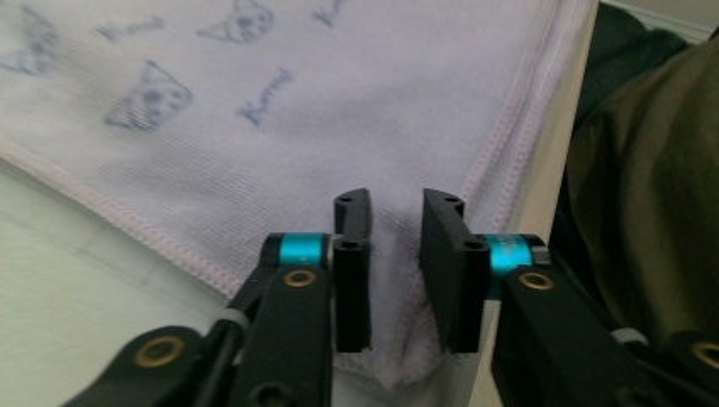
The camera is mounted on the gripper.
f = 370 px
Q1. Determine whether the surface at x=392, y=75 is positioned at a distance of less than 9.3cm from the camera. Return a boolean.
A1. False

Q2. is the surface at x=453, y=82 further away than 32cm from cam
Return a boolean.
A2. False

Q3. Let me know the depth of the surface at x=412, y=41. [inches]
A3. Approx. 6.7in

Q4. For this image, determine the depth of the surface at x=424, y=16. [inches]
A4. Approx. 6.9in

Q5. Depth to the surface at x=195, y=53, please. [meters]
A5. Approx. 0.153m

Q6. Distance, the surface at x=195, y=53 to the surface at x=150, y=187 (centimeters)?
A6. Approx. 7.5cm

